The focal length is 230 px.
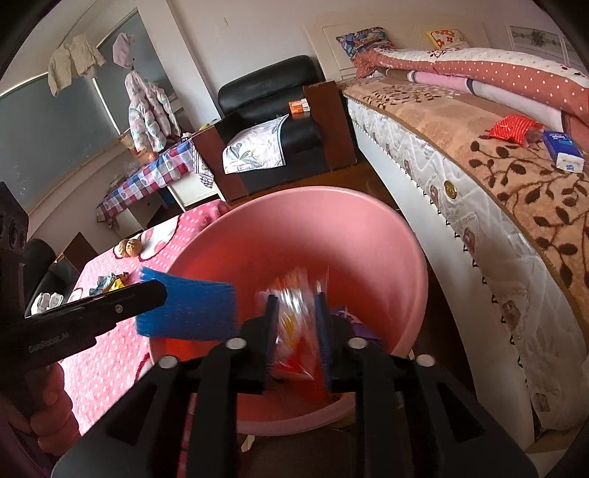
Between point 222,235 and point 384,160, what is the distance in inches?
29.82

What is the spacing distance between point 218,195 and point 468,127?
5.027ft

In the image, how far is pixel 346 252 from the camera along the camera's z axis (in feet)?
0.770

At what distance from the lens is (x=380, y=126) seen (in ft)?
2.164

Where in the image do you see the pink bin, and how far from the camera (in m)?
(368, 235), 0.199 m

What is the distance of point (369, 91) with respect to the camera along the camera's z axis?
744 millimetres

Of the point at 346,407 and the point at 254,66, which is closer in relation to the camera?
the point at 346,407

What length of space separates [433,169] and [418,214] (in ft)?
0.682

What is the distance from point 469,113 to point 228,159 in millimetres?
1235

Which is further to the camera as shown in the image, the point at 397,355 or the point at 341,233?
the point at 341,233

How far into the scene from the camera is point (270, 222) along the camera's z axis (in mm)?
251

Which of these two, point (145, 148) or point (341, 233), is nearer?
point (341, 233)

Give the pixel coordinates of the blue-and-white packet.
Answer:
[563, 150]

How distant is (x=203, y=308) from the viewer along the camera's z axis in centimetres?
15.4

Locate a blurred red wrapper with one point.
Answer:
[298,331]

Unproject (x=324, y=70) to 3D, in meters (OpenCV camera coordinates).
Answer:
(0.221, -1.301, 1.345)

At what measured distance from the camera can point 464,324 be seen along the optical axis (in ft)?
1.196

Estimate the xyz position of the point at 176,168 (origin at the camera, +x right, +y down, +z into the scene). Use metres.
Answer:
(-0.813, -0.505, 1.339)

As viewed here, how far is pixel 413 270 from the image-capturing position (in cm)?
12.3

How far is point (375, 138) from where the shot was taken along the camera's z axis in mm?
779
